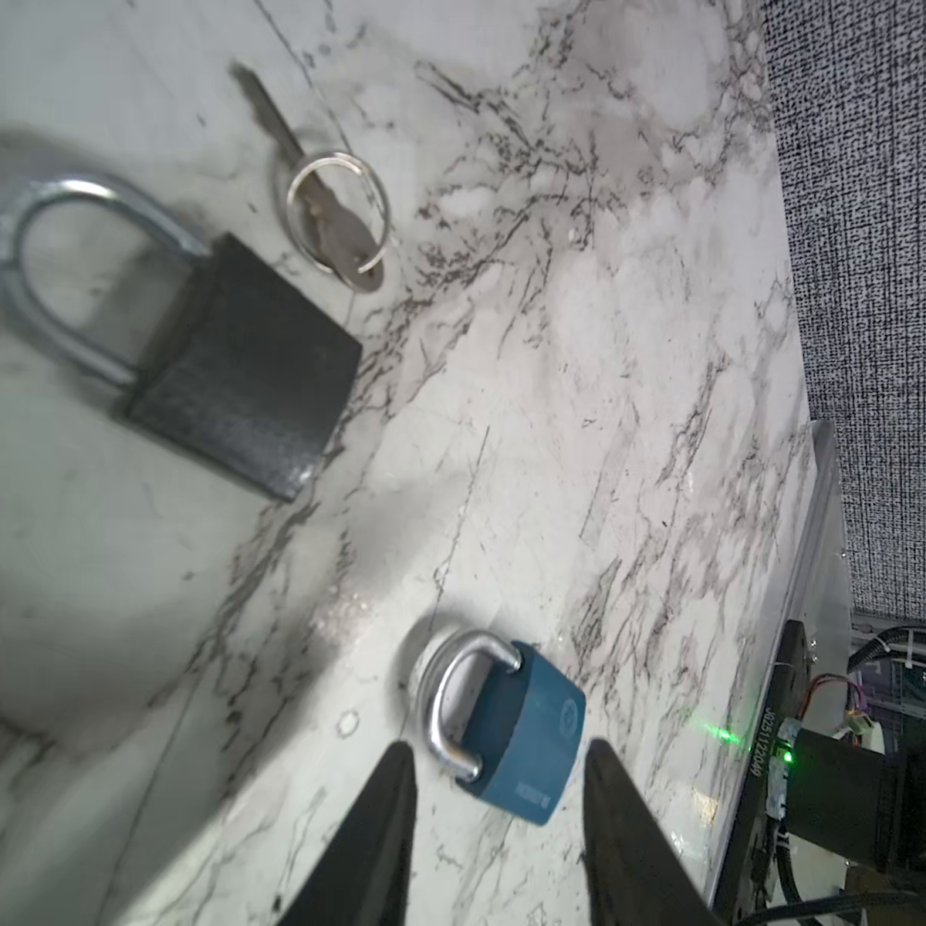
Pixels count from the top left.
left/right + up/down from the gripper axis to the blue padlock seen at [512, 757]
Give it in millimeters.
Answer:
Go 5 mm right and 32 mm down.
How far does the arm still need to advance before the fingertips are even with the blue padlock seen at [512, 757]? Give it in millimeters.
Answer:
About 26 mm along the axis.
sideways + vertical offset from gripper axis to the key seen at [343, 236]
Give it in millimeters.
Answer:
Move the gripper 29 mm left and 81 mm up.
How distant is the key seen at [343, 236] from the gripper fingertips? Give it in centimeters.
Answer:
I estimate 10.1 cm.
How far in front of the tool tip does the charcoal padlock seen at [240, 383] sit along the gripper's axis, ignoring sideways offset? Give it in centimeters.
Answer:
Around 1.8 cm forward.
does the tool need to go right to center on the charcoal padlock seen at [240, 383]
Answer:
no
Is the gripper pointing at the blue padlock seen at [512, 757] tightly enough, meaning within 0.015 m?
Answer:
no
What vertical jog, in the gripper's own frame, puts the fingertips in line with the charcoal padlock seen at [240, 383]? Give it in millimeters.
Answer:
The gripper should go 63 mm up.
